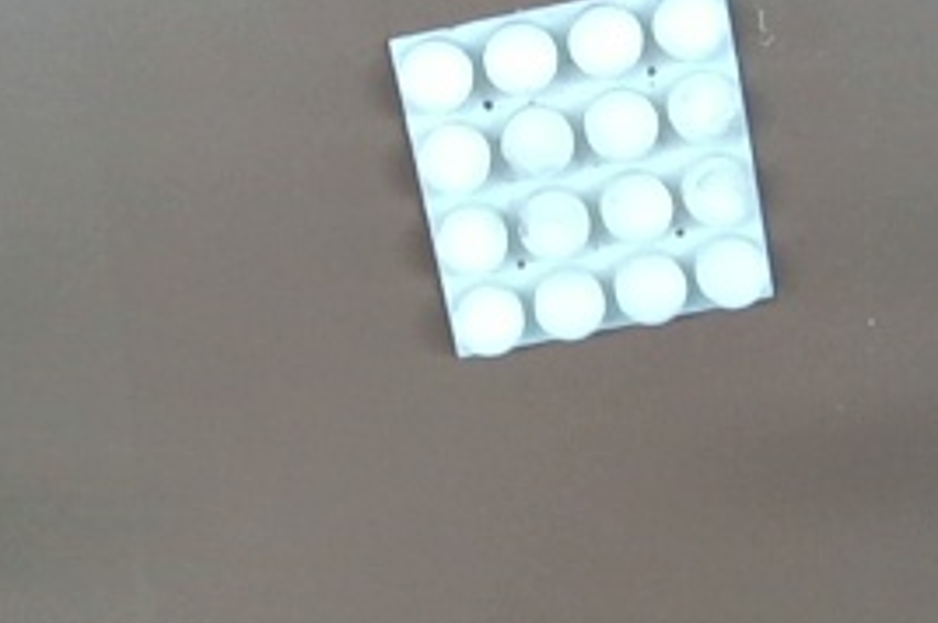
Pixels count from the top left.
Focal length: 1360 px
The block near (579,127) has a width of 5.0 in.
